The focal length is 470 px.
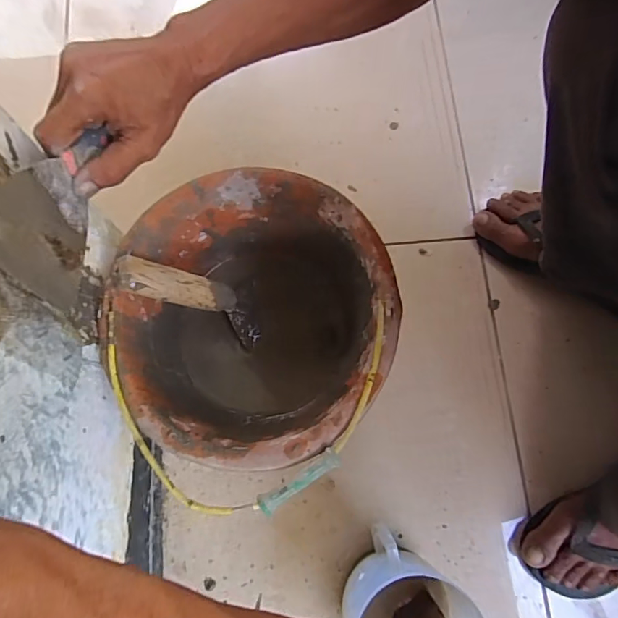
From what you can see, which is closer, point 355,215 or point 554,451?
point 355,215

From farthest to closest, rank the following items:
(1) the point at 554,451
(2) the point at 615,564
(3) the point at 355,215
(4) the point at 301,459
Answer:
(1) the point at 554,451, (2) the point at 615,564, (3) the point at 355,215, (4) the point at 301,459

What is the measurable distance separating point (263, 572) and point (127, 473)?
204 mm

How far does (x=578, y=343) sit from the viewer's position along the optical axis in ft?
2.09

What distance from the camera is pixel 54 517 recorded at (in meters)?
0.36

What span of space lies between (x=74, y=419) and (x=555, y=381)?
56.8cm

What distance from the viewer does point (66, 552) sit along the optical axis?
0.17 meters

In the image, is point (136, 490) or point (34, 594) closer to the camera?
point (34, 594)

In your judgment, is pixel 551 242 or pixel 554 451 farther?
pixel 554 451

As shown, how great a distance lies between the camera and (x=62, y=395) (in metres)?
0.38

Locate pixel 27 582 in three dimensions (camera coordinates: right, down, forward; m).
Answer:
(-0.089, 0.086, 0.150)

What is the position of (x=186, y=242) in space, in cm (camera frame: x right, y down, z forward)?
(-13.6, -7.4, 52.6)

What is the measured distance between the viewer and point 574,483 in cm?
57.6

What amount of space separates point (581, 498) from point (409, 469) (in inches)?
7.75

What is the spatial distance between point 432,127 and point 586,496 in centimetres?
54.3

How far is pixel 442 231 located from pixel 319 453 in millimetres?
398

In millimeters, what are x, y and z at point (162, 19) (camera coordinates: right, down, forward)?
(-249, -492, 804)

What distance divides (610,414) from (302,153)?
55.2 centimetres

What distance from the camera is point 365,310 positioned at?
49.8cm

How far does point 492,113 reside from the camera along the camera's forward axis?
29.16 inches

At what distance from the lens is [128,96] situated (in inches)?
12.84

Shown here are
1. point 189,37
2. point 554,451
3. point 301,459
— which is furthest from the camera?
point 554,451

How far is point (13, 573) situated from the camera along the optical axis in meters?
0.15
